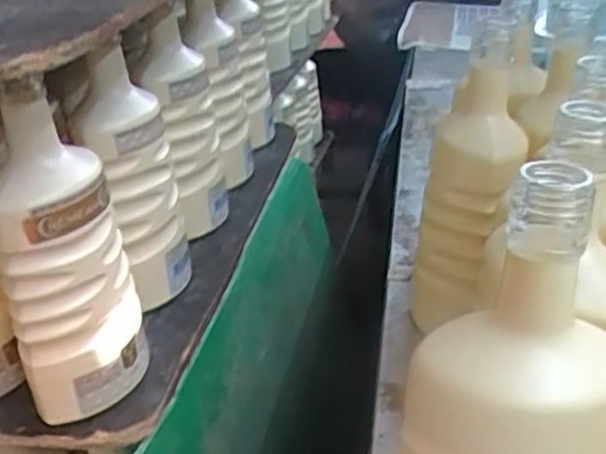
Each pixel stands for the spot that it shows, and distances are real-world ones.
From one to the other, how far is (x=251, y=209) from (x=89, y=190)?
0.319 metres

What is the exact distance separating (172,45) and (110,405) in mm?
303

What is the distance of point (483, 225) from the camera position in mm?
511

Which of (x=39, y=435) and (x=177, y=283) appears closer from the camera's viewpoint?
(x=39, y=435)

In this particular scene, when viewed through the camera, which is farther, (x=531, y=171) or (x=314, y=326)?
(x=314, y=326)

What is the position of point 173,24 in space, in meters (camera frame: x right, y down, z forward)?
(-0.111, -0.173, 0.621)

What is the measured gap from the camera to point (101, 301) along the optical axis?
48.4 centimetres

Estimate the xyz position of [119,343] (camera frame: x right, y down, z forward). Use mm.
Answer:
(-128, 81, 504)

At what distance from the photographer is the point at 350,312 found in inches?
44.87

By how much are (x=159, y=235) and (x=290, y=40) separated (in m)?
0.482

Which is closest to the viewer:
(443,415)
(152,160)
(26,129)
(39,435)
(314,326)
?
(443,415)

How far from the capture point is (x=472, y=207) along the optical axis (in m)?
0.513

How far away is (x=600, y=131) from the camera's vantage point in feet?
1.115

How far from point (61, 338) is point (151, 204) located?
14.2cm

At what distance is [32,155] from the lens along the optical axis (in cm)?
43.3

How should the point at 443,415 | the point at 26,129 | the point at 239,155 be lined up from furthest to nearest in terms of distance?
the point at 239,155 > the point at 26,129 > the point at 443,415

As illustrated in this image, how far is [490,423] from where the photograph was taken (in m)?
0.301

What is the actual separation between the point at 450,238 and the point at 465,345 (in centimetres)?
22.6

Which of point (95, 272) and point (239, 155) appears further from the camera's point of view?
point (239, 155)

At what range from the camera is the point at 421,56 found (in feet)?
3.337

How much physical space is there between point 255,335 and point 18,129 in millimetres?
318

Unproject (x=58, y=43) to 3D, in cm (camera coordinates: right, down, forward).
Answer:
(-12.7, -9.6, 37.6)

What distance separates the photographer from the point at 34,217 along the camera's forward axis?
429mm
